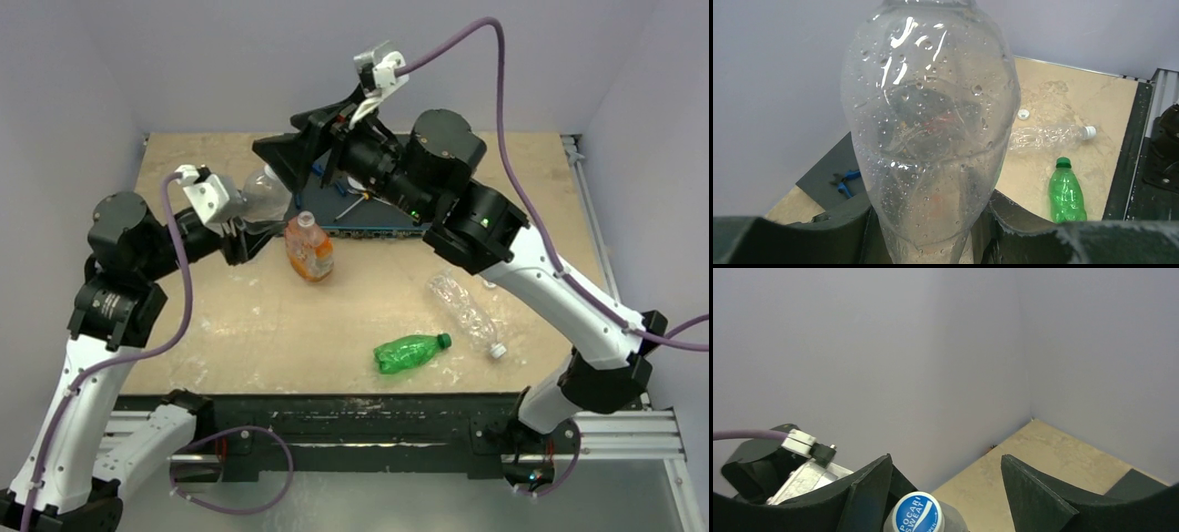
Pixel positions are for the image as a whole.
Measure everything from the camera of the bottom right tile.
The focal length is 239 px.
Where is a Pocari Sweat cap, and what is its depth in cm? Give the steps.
Location: (917, 513)
Opposite edges: (893, 511), (942, 511)
Size in the image = 942 − 893 = 49 px
Real size ≈ 2.8 cm
Distance = focal length × real size / size in the image = 239 × 2.8 / 49 = 13.7 cm
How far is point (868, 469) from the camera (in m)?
0.108
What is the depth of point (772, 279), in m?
0.454
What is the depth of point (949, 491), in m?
0.776
